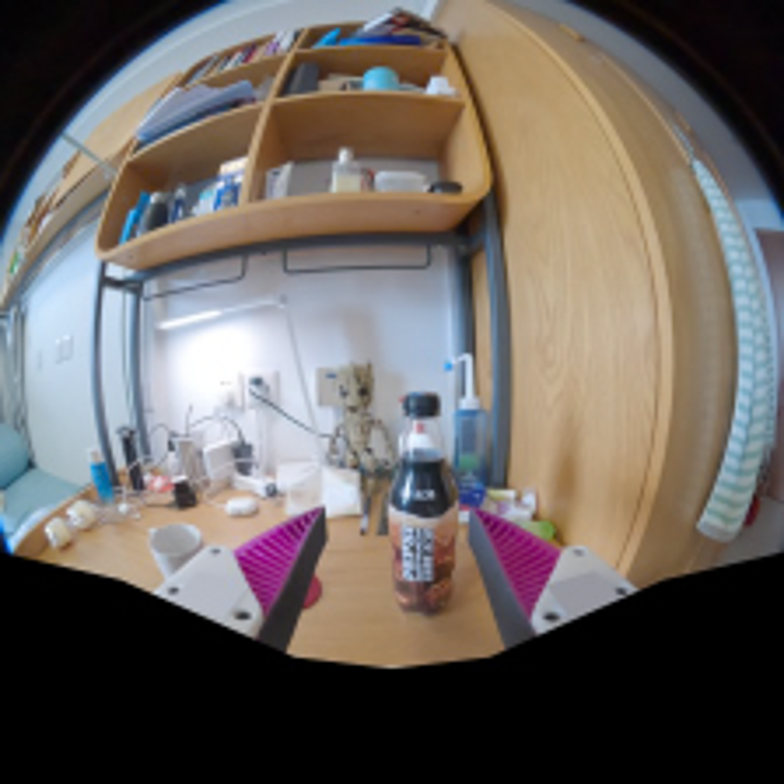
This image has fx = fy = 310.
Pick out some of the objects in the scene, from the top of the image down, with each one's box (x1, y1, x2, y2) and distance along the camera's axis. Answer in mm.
clear pump bottle: [329, 147, 364, 192]; 410 mm
blue plastic bottle: [444, 354, 490, 508]; 586 mm
wooden figurine: [329, 364, 396, 476]; 553 mm
dark soda bottle: [388, 392, 458, 612]; 245 mm
white computer mouse: [224, 497, 259, 514]; 487 mm
white mug: [150, 525, 203, 578]; 287 mm

